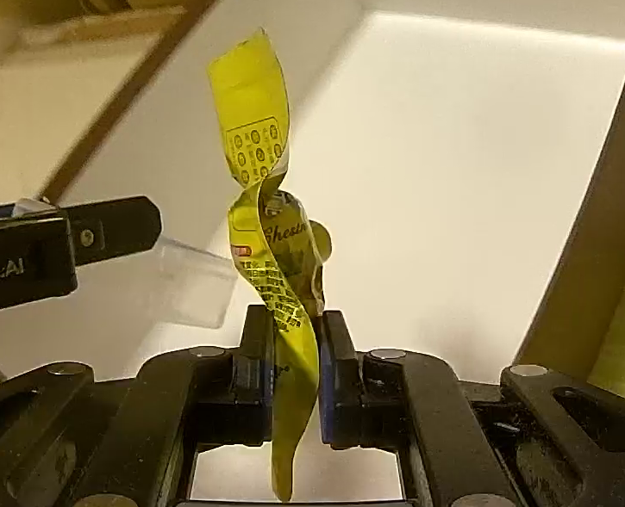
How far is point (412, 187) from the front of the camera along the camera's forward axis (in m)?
0.362

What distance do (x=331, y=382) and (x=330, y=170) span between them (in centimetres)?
30.4

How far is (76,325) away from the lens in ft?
1.100

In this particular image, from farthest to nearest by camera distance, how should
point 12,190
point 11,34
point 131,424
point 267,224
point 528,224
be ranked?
point 11,34, point 12,190, point 528,224, point 267,224, point 131,424

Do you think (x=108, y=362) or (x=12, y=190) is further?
(x=12, y=190)

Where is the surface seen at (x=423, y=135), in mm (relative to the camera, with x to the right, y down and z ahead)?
(66, -69, 377)

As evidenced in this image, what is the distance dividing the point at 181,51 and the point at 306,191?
0.373 feet

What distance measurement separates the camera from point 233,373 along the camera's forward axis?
3.82 inches

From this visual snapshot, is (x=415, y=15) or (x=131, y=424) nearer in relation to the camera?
(x=131, y=424)

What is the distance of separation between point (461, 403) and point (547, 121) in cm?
29.9

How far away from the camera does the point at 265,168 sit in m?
0.111

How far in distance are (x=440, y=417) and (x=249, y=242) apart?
0.051 meters

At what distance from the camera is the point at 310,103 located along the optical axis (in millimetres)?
433

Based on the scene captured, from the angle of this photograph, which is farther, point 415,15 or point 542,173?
point 415,15

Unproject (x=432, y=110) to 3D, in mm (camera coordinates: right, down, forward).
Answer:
(74, -87, 385)

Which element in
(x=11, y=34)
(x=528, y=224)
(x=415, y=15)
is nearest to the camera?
(x=528, y=224)

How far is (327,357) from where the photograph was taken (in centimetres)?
10.6

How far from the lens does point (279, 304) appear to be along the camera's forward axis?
0.385ft

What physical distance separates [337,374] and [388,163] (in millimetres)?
291

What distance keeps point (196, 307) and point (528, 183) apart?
7.91 inches

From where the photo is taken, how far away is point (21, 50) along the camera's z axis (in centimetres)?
142.2

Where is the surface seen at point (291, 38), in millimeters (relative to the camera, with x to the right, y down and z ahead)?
(-13, -141, 407)

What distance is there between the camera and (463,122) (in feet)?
1.210
